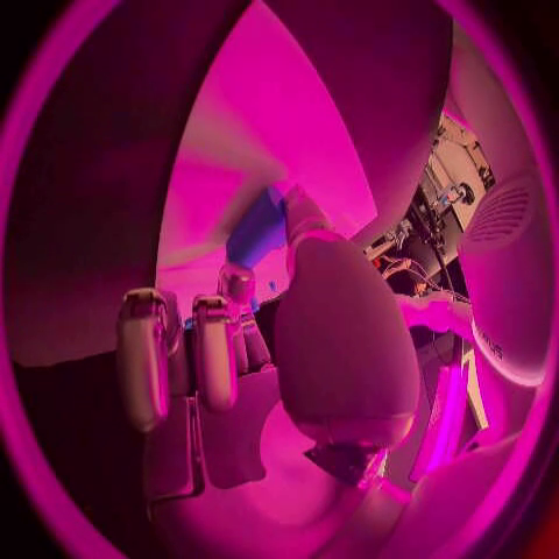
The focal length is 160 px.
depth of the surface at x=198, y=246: 13.1 centimetres
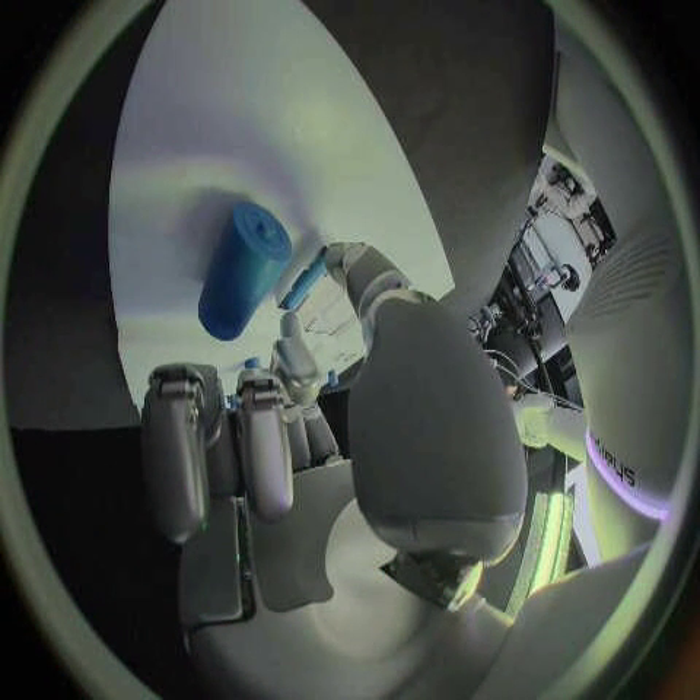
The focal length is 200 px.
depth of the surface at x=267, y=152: 6.6 centimetres
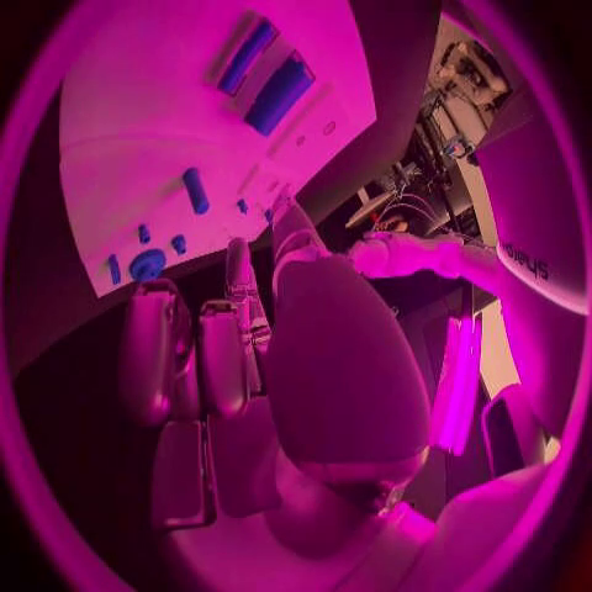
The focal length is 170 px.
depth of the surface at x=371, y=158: 37.9 centimetres
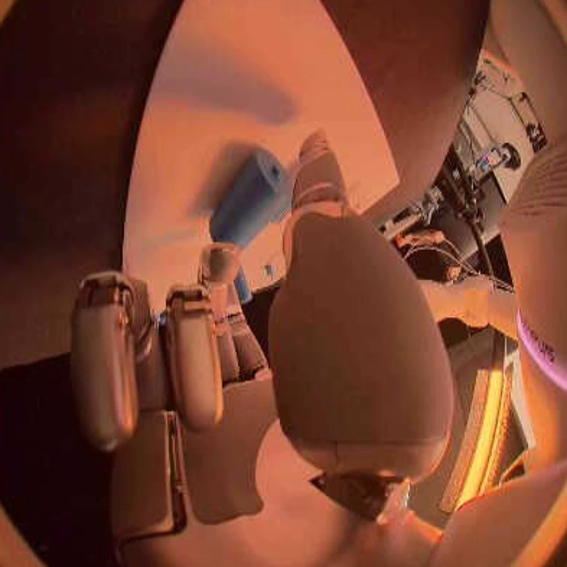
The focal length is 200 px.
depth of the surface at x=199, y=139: 8.3 centimetres
